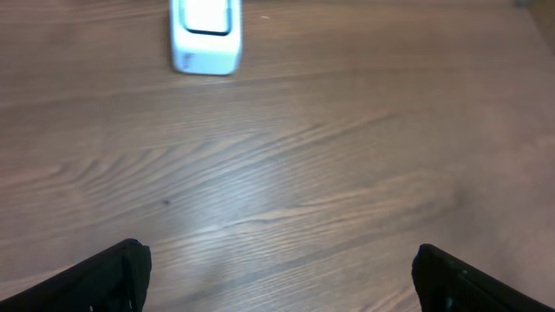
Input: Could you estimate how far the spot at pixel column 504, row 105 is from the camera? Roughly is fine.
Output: 64 cm or so.
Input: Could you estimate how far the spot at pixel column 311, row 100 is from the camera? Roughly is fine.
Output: 48 cm or so.
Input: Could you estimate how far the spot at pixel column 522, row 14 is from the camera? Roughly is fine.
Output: 78 cm or so.
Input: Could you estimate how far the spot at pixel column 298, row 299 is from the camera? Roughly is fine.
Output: 38 cm or so.
